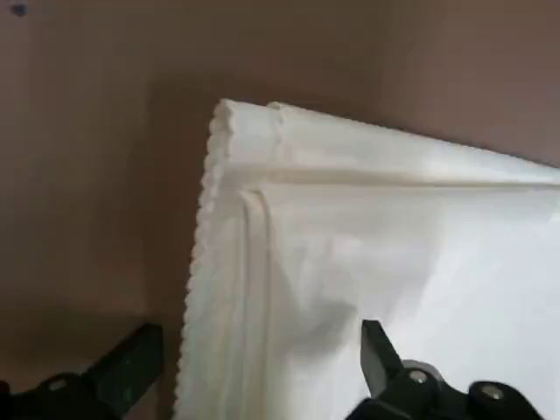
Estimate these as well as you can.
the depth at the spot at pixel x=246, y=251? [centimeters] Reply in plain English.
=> The distance from the camera to the spot at pixel x=246, y=251 is 13.6 cm.
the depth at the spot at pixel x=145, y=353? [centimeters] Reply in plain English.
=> The distance from the camera to the spot at pixel x=145, y=353 is 12.5 cm.
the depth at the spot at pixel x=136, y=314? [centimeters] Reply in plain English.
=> The distance from the camera to the spot at pixel x=136, y=314 is 13.3 cm.
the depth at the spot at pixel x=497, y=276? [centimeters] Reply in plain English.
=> The distance from the camera to the spot at pixel x=497, y=276 is 19.9 cm.
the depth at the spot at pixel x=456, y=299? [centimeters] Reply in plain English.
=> The distance from the camera to the spot at pixel x=456, y=299 is 18.8 cm.
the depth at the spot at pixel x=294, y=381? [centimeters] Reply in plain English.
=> The distance from the camera to the spot at pixel x=294, y=381 is 14.8 cm.
